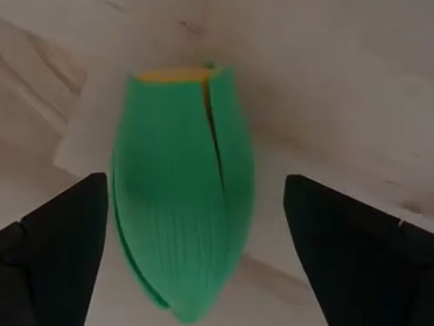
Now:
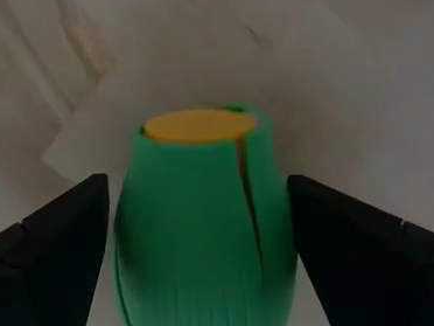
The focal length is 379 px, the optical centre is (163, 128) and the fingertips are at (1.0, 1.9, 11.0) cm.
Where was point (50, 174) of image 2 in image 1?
[59, 173]
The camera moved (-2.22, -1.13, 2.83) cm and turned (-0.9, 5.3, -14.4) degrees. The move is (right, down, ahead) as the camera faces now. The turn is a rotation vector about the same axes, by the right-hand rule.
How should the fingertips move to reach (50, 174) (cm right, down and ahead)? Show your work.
Same point in image 1: (59, 173)
Lens distortion: small
With the camera's turn undone = (59, 173) rotated by (0.9, -5.3, 14.4) degrees = (13, 136)
Shift in y = 136 - 174 = -38 px
Pixels from centre = 136 - 128 = 8 px
Depth = (focal length * move down - pixels from centre * move ahead) / shift = (379 * (-1.13) - 8 * 2.83) / (-38) = (-428.27 - 22.64) / (-38) = -450.91 / (-38) = 11.9 cm
Right of the camera = (x - centre x) * depth / focal length = (50 - 163) * 11.9 / 379 = -3.5 cm
Down from the camera = (y - centre y) * depth / focal length = (174 - 128) * 11.9 / 379 = 1.4 cm
Offset = (right, down, depth) - fingertips = (-3.5, 1.4, 11.9) - (1.0, 1.9, 11.0) = (-4.5, -0.5, 0.9) cm
Between the fingers? maybe
